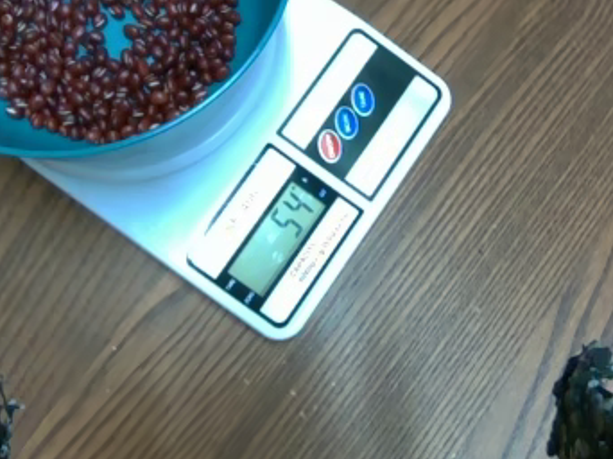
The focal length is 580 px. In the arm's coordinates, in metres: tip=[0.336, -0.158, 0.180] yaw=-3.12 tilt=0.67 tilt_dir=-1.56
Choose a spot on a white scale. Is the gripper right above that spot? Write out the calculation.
White scale: pixel (250, 194)
Spot straight below the gripper: (280, 355)
Gap right in the picture ~ -0.014 m
Gap up in the picture ~ 0.073 m
Picture right, in the arm's axes = (cos(yaw), sin(yaw)) = (cos(-3.12), sin(-3.12)) = (-1.000, -0.022)
Picture up, in the arm's axes = (-sin(yaw), cos(yaw)) = (0.022, -1.000)
Move = gap right * picture right + gap up * picture up = -0.014 * (-1.000, -0.022) + 0.073 * (0.022, -1.000) = (0.016, -0.073) m
Goal = tip + move = (0.336, -0.158) + (0.016, -0.073) = (0.352, -0.231) m
Distance to move = sqrt(0.016**2 + (-0.073)**2) = 0.075 m
Lined up (within 0.02 m)? 0.075 >= 0.02, so no
